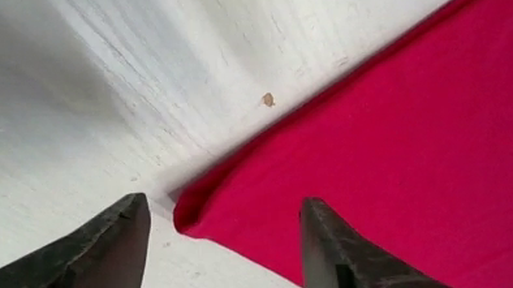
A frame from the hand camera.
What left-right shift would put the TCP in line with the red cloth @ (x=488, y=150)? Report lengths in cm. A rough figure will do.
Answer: right: 13 cm
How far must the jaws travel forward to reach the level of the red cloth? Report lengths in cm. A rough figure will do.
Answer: about 9 cm
